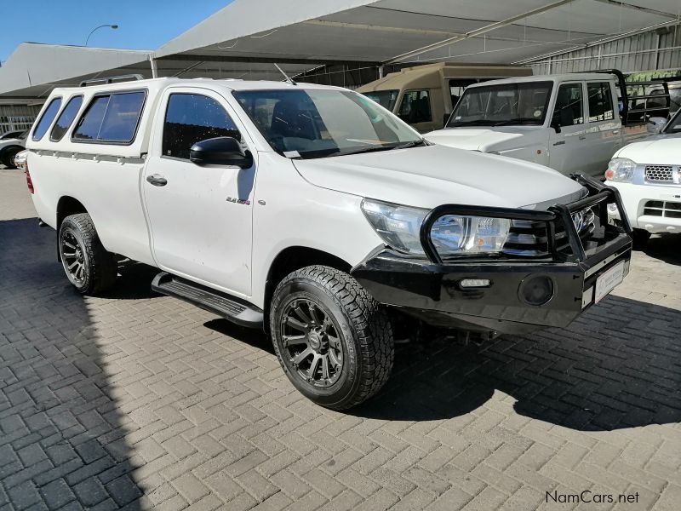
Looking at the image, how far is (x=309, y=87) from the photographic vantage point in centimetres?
434

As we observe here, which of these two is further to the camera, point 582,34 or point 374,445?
point 582,34

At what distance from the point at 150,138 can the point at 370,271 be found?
2451mm

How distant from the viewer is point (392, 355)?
3.09 meters

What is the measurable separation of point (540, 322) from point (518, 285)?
0.24m

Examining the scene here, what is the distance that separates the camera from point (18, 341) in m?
4.52

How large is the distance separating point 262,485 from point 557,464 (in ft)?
4.81

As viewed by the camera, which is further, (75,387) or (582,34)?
(582,34)

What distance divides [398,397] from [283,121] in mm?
1981

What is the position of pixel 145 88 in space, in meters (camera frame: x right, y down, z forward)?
(-1.59, -1.37, 4.53)

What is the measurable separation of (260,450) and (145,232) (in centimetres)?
227

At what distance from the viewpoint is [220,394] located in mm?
3561

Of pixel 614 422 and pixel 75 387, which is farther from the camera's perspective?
pixel 75 387

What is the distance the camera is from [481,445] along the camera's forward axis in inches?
116

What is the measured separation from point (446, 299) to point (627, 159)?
13.4ft

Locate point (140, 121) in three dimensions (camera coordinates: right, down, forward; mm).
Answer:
(-1605, -1078, 4445)

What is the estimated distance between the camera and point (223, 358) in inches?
161

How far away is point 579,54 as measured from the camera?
65.4 ft

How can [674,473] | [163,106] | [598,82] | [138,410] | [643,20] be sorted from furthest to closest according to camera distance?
[643,20], [598,82], [163,106], [138,410], [674,473]

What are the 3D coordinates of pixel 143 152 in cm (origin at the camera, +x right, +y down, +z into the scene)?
(-155, -81, 434)

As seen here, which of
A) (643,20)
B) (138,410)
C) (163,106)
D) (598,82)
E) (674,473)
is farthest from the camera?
(643,20)

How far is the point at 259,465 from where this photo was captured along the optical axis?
2834 mm

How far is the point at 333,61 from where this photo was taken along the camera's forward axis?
1748 cm
